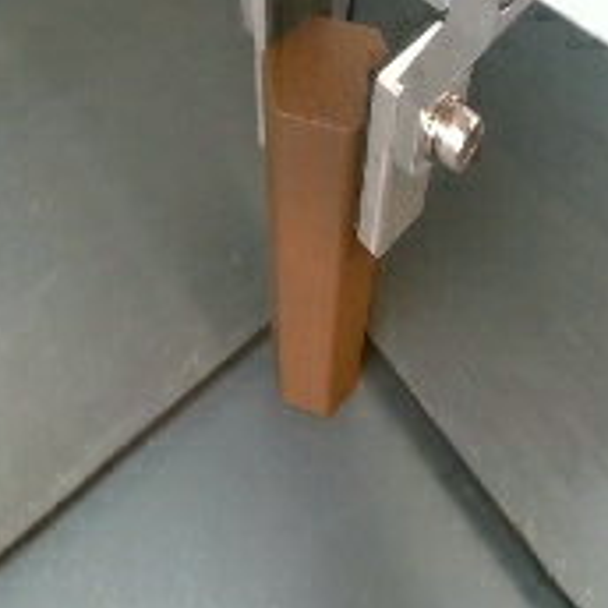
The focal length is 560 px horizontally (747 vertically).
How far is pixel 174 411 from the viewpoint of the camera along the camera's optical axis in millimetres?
199

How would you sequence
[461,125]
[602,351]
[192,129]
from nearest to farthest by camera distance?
[461,125], [602,351], [192,129]

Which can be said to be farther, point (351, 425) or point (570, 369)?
point (351, 425)

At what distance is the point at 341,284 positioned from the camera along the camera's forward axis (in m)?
0.16

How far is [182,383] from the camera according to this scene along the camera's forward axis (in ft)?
0.63

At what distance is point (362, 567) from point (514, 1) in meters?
0.13

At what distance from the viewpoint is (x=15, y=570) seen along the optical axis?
0.569 feet

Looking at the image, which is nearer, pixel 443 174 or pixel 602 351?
pixel 602 351

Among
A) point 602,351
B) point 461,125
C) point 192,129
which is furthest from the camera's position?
point 192,129

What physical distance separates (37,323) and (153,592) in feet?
0.24

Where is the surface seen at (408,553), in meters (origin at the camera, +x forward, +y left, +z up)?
(0.179, -0.033, -0.060)

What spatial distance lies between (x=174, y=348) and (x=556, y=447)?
12.4 cm

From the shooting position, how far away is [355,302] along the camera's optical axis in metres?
0.17

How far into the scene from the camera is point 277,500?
0.19 meters

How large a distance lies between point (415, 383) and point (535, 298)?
0.04 m

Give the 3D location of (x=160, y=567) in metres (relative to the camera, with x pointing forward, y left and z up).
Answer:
(0.176, 0.045, -0.062)

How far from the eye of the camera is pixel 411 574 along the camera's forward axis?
176mm

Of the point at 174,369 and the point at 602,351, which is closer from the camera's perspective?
the point at 602,351

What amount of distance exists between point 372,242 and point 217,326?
7.9cm

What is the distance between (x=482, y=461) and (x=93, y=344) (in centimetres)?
12.7

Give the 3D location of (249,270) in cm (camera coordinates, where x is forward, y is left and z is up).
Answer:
(20.0, 2.0, 0.9)

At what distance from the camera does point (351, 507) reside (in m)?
0.18

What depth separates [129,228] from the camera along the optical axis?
0.589 ft
